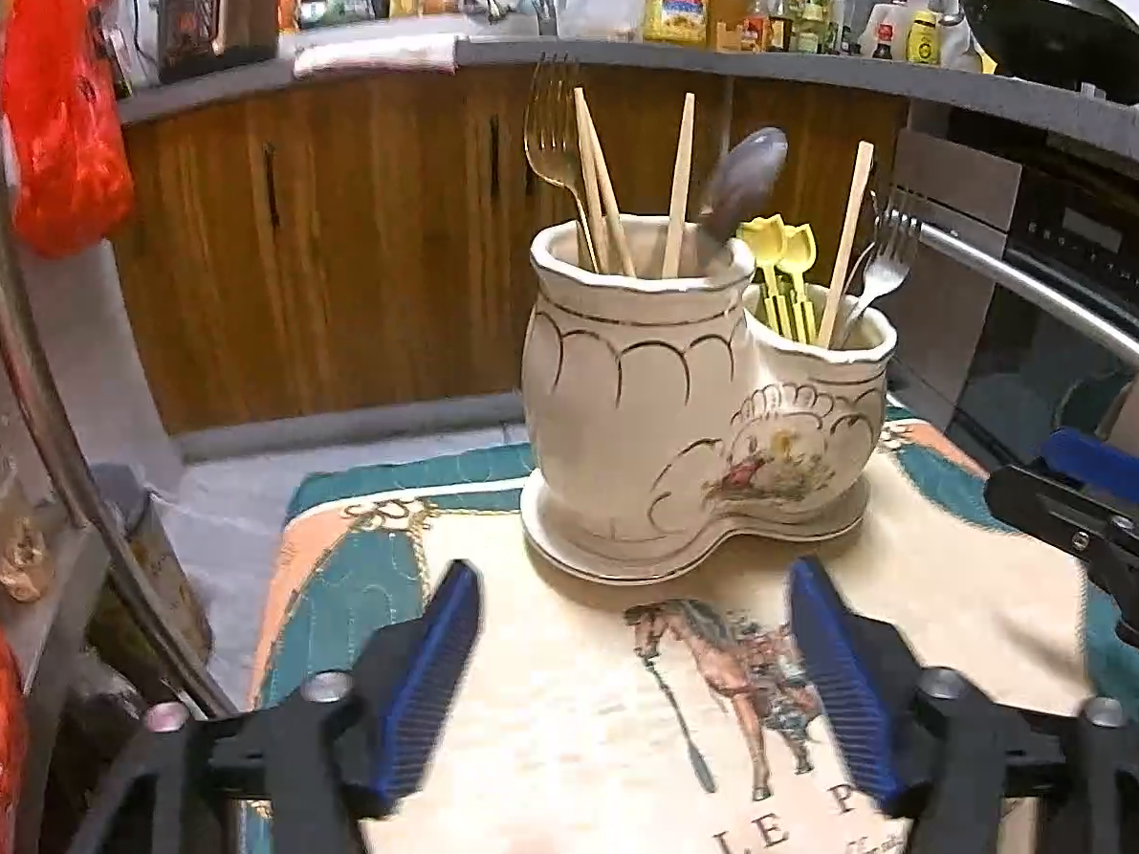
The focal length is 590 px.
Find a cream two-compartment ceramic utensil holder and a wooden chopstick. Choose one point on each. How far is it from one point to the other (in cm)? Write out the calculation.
Cream two-compartment ceramic utensil holder: at (682, 430), depth ≈ 21.3 cm
Wooden chopstick: at (836, 292), depth ≈ 27.9 cm
Difference in the image plane ≈ 10.9 cm
Depth difference = 27.9 - 21.3 = 6.6 cm
Distance = √(difference in the image plane² + depth difference²) = √(10.9² + 6.6²) = 12.7 cm
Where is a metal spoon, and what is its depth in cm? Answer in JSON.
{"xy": [745, 175], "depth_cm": 21.2}
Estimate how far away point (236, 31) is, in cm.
72.6
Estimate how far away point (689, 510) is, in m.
0.24
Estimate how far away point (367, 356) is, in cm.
106.0
